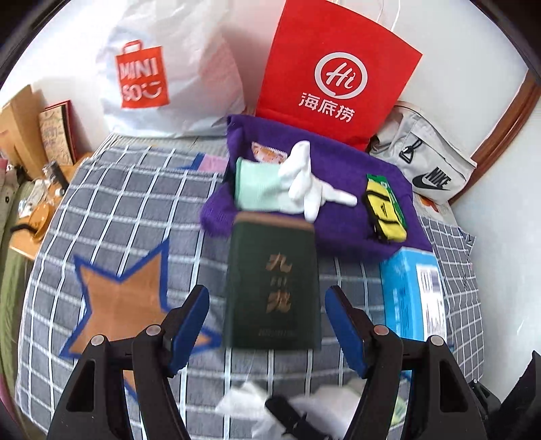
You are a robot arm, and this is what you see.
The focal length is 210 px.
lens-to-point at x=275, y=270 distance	166 millimeters
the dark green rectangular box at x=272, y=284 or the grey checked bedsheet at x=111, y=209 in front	The dark green rectangular box
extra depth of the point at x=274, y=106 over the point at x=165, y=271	106 millimeters
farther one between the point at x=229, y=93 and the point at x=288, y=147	The point at x=288, y=147
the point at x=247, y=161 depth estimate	255 millimeters
